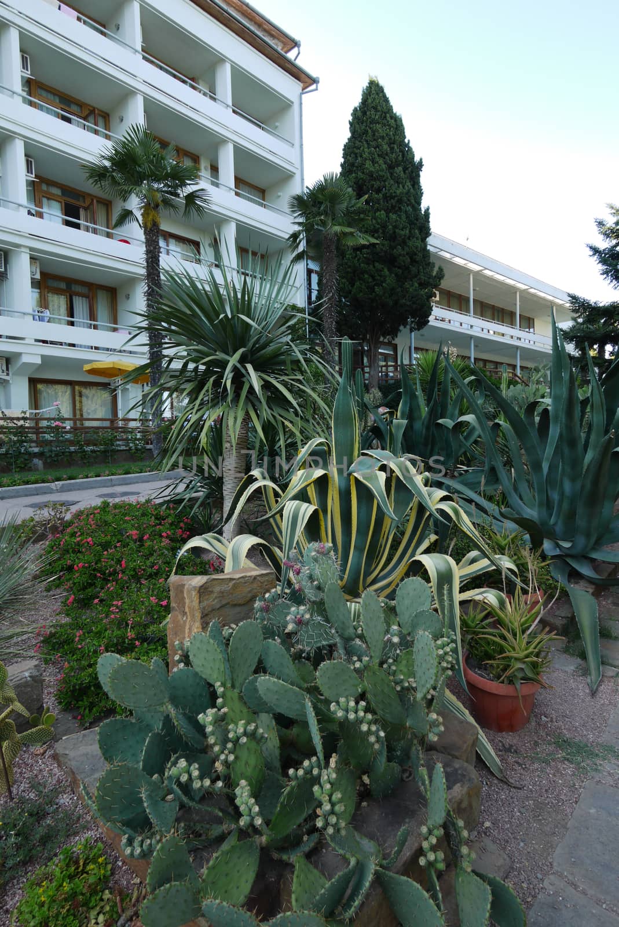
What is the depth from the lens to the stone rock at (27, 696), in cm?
204.9
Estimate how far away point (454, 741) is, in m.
1.64
